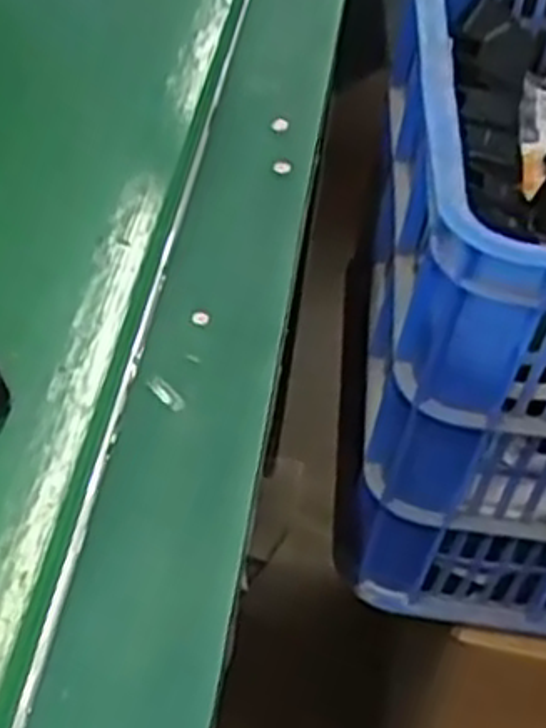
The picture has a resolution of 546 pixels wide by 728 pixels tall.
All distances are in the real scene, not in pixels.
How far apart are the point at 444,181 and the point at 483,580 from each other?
276 mm

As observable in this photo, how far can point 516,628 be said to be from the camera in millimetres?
717

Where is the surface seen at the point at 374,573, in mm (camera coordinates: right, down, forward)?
(68, 140, 707)

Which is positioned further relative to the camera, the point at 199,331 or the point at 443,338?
the point at 443,338

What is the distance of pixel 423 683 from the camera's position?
1.003m

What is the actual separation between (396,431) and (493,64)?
299mm

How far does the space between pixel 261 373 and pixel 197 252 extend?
73mm

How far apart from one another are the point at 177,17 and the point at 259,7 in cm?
22.3

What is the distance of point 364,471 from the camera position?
67.8cm

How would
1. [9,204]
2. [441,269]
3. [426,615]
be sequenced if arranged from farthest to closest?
[9,204] → [426,615] → [441,269]

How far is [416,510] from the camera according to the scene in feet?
2.136

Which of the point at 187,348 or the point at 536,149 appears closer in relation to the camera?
the point at 187,348

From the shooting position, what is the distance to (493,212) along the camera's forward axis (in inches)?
27.25

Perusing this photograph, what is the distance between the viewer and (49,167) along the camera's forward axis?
0.962 metres

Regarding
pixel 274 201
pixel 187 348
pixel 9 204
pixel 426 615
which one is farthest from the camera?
pixel 9 204

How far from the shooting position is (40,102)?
919mm

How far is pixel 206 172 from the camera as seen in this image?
19.95 inches

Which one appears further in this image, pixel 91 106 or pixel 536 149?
pixel 91 106

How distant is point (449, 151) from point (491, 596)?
0.995 feet

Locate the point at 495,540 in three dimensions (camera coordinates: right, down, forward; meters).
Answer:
(0.137, 0.110, 0.668)

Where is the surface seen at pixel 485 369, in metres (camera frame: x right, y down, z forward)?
(0.110, 0.004, 0.577)

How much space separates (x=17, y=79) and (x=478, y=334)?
1.720 feet

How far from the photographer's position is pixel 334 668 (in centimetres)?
101.4
